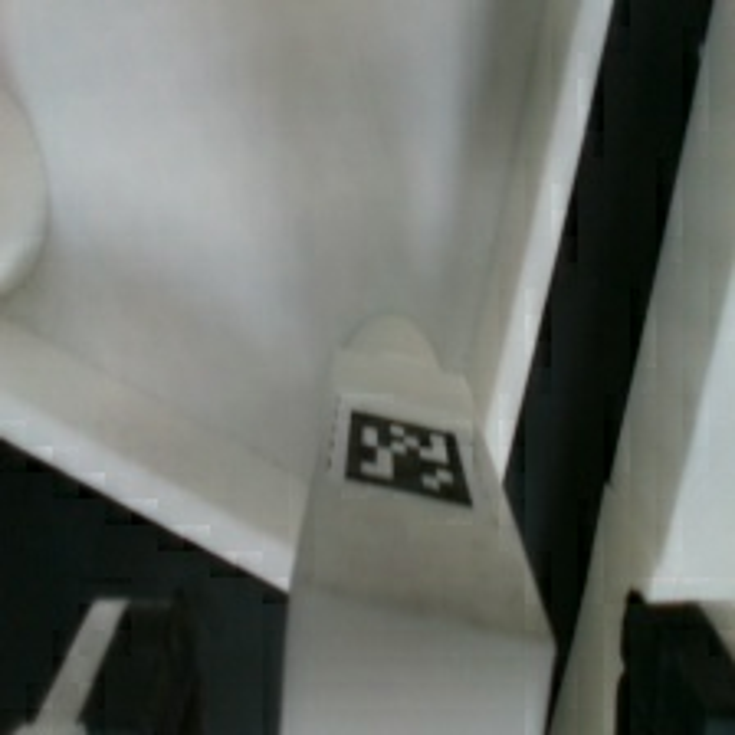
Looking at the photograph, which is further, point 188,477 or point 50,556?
point 50,556

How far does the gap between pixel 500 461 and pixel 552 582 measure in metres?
0.050

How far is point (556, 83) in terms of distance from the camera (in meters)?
0.119

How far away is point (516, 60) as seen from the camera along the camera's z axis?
138 millimetres

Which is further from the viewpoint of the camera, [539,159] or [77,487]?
[77,487]

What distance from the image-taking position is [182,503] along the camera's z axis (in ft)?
0.423

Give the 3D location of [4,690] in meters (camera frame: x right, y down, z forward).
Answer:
(-0.119, 0.060, 0.167)

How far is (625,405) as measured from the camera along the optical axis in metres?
0.153

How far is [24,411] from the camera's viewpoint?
127 mm

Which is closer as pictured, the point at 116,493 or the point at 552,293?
the point at 116,493

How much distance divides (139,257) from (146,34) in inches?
1.33

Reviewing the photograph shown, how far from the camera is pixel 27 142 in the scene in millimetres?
140

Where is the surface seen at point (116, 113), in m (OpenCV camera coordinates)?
(-0.069, -0.038, 0.140)

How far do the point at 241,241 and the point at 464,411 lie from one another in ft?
0.234

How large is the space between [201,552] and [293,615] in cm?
11.1

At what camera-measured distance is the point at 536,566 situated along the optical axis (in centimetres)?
16.1

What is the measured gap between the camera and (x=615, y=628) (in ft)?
0.476

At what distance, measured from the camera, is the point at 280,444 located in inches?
6.05

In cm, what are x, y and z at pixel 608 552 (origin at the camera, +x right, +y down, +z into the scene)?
(6.9, 3.2, 15.3)

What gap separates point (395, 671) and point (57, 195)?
13.0cm

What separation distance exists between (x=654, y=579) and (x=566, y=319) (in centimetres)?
4.5
